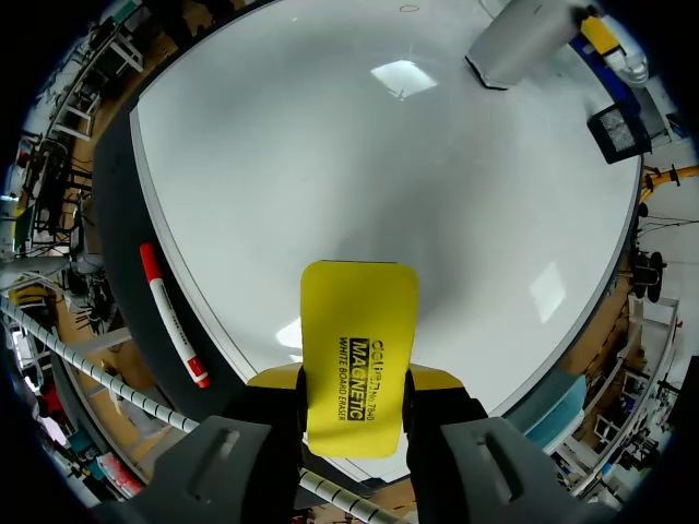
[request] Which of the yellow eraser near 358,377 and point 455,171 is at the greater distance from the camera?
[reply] point 455,171
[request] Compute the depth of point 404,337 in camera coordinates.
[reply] approximately 87 mm
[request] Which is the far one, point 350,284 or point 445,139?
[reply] point 445,139
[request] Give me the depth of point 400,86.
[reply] approximately 148 mm
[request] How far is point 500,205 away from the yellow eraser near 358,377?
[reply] approximately 161 mm
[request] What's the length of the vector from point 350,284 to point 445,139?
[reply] approximately 143 mm
